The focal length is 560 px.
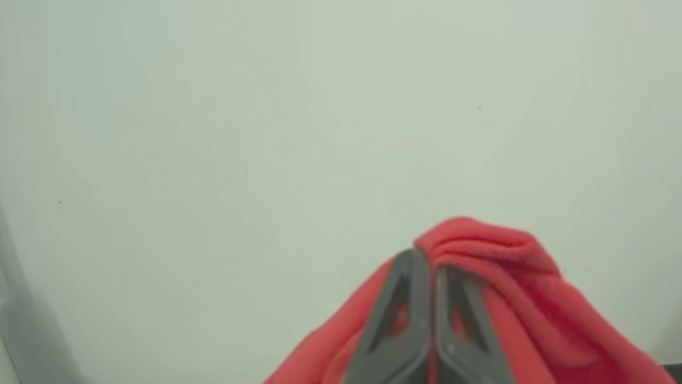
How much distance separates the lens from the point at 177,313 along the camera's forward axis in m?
0.738

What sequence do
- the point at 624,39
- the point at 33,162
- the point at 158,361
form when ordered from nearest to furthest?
the point at 624,39, the point at 33,162, the point at 158,361

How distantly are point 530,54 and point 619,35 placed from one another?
97 millimetres

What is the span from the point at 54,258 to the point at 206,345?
20.8cm

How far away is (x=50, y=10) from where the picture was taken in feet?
1.963

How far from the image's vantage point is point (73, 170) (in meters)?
0.663

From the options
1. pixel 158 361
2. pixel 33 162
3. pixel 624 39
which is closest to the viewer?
pixel 624 39

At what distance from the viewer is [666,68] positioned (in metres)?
0.587

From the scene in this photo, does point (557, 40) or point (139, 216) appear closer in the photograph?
point (557, 40)

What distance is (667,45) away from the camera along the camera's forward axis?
57.9cm

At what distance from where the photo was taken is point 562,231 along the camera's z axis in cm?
67.3

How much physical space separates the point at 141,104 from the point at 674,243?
0.660 meters

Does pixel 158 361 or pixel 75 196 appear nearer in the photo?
pixel 75 196

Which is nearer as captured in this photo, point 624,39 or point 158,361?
point 624,39

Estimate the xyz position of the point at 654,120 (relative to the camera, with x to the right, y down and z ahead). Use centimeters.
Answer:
(36.2, -8.5, 61.2)

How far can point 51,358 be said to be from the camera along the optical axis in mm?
736

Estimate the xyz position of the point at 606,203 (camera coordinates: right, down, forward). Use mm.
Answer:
(328, 13, 656)

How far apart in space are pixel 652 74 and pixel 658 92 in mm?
24

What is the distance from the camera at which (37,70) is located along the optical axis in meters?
0.622

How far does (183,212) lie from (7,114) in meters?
0.200

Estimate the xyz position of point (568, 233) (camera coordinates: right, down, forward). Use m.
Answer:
(0.287, 0.051, 0.674)

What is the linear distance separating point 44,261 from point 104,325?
108mm

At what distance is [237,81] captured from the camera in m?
0.619
